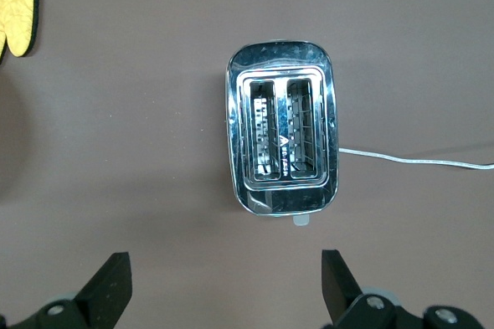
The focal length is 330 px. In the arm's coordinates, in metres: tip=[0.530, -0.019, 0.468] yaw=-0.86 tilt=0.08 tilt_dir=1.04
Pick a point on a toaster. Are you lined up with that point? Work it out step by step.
Toaster: pixel (281, 138)
Going straight down, the gripper lands at: (244, 173)
Error right in the picture ≈ 0.053 m
Error up in the picture ≈ 0.049 m
Picture right, in the arm's axes = (cos(yaw), sin(yaw)) = (cos(-0.86), sin(-0.86)) = (0.652, -0.758)
Picture up, in the arm's axes = (-sin(yaw), cos(yaw)) = (0.758, 0.652)
Move = error right × picture right + error up × picture up = 0.053 × (0.652, -0.758) + 0.049 × (0.758, 0.652) = (0.072, -0.008) m
Target = tip + move = (0.530, -0.019) + (0.072, -0.008) = (0.602, -0.027) m
Distance to move = √(0.072² + (-0.008)²) = 0.072 m
Lined up (within 0.02 m)? 0.072 ≥ 0.02, so no
